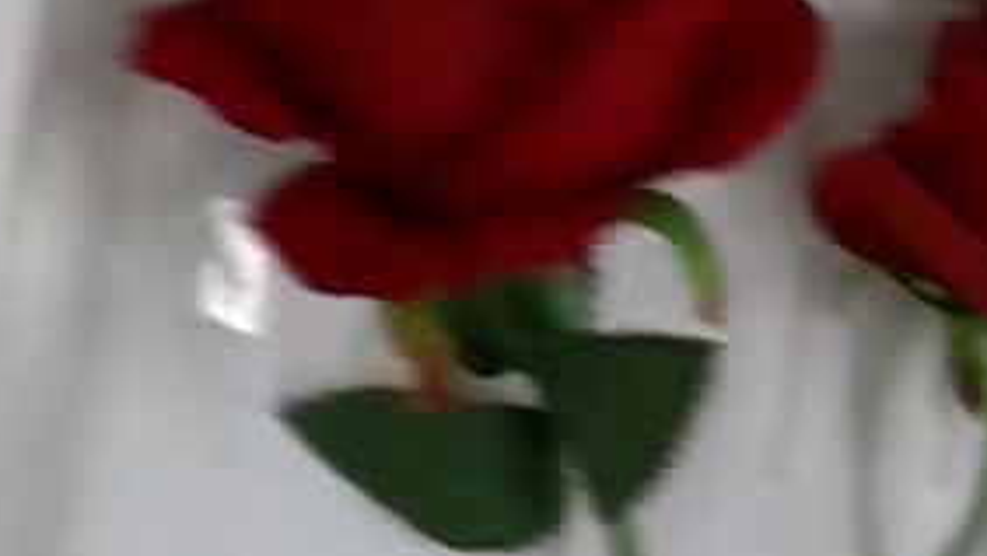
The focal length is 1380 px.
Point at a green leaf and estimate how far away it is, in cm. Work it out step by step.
Position in the image: (467, 473)
Endpoints: (321, 457), (561, 487)
Size in the image = sqrt((561 - 321)^2 + (487 - 457)^2) = 242 px
Actual size: about 4.5 cm
Depth = focal length * actual size / size in the image = 1380 * 4.5 / 242 = 25.7 cm
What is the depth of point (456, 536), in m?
0.253
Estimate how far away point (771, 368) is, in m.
0.289
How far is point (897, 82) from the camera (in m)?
0.290
